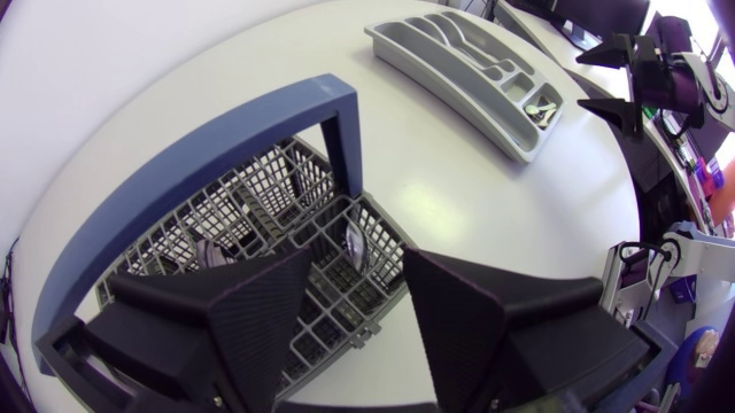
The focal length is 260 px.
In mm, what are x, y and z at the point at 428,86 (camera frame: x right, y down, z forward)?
(119, -166, 394)

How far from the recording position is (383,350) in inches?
8.65

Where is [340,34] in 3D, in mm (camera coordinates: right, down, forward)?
(-35, -328, 491)

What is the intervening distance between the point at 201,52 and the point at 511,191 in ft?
2.25

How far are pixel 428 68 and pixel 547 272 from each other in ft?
1.11

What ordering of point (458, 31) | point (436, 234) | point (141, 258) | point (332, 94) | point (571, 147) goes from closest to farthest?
point (332, 94)
point (141, 258)
point (436, 234)
point (571, 147)
point (458, 31)

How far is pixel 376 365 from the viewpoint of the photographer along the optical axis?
212mm

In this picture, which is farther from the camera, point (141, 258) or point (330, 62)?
point (330, 62)

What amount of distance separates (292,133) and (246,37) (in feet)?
1.88

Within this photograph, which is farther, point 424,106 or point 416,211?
point 424,106

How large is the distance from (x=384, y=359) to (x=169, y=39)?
0.68 meters

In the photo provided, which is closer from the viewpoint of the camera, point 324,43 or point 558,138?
point 558,138

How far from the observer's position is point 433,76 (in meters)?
0.36

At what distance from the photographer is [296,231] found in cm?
15.1

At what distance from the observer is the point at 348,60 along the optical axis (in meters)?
0.44

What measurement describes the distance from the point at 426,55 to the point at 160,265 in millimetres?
499

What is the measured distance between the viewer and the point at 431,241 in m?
0.28

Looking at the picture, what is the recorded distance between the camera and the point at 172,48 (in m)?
0.41

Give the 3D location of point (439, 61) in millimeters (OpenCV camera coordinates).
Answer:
(150, -229, 417)

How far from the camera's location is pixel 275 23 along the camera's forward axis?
52.3 cm

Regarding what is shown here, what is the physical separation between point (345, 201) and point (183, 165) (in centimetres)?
11.1

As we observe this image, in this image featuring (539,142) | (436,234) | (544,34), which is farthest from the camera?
(544,34)

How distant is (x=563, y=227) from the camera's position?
29.2 cm
